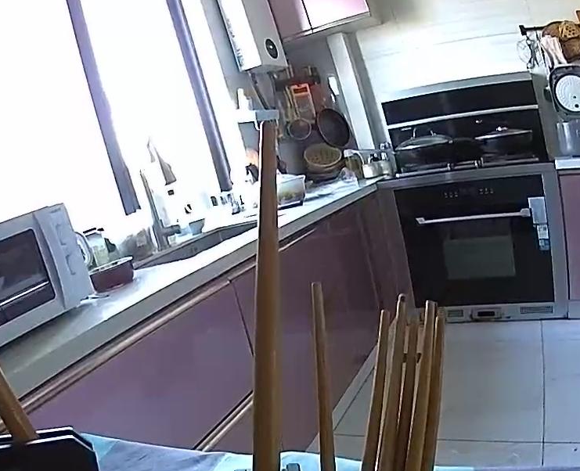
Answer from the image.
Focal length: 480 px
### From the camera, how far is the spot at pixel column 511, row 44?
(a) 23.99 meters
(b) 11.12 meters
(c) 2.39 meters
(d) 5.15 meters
c

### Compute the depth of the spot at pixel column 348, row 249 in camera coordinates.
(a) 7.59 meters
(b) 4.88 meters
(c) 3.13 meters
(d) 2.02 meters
d

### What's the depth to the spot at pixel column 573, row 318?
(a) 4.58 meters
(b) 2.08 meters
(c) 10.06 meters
b

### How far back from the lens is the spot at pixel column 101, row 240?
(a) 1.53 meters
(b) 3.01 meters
a

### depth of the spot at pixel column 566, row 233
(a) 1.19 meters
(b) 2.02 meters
b

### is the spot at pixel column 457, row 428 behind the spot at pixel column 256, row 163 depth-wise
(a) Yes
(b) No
b

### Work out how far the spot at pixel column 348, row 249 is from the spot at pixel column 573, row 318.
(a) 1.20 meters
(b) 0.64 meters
a

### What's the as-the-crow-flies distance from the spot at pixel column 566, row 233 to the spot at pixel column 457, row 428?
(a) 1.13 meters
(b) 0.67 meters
a

